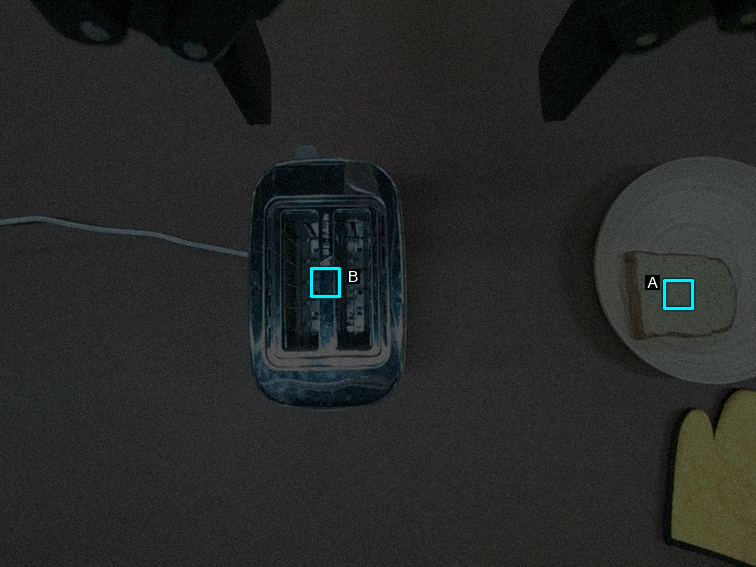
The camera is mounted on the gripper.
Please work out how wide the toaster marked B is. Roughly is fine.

0.16 m

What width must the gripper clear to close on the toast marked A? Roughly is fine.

0.11 m

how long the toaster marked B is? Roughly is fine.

0.25 m

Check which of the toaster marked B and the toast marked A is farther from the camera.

the toast

